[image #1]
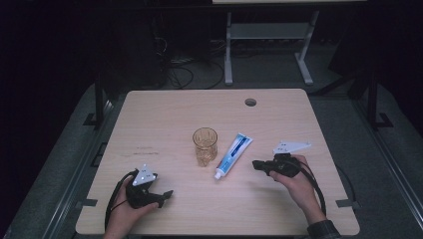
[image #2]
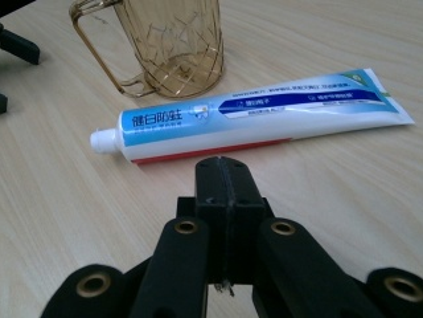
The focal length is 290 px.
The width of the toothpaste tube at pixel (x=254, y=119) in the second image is 3.6 centimeters.
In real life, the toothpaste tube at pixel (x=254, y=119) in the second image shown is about 20.8 centimeters long.
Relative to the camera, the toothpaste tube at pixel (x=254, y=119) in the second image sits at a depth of 18.3 centimeters.
